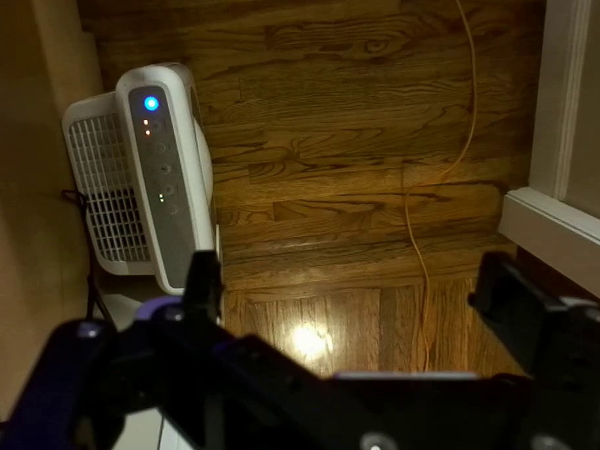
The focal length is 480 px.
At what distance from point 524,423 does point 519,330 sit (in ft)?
0.226

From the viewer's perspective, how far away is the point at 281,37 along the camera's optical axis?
1264 millimetres

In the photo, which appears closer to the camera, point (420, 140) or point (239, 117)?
point (239, 117)

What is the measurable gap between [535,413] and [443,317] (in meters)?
1.645

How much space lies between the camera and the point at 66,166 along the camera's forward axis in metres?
0.858

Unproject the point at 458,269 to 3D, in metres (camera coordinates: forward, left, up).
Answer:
(1.590, -0.503, -0.144)

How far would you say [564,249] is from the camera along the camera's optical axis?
134.5 centimetres

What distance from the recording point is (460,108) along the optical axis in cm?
140.9

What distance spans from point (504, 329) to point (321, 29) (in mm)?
1248

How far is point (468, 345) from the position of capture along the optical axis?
5.564 ft

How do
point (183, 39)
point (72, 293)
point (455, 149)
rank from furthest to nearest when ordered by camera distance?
point (455, 149), point (183, 39), point (72, 293)

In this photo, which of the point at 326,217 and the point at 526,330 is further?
the point at 326,217

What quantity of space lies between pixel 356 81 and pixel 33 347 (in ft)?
3.445

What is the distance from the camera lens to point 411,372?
1.692m

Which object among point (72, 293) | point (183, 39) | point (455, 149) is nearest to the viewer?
point (72, 293)

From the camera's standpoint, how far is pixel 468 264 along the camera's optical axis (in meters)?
1.589

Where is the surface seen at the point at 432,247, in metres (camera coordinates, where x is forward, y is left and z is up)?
(1.547, -0.410, -0.070)

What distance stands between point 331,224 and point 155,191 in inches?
28.79

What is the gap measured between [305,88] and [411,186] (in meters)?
0.432

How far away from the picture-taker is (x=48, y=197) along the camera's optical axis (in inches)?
29.50

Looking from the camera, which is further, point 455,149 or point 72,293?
point 455,149

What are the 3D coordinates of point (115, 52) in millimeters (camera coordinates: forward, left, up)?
(1211, 475, 445)

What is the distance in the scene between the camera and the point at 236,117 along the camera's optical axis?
1.313 meters
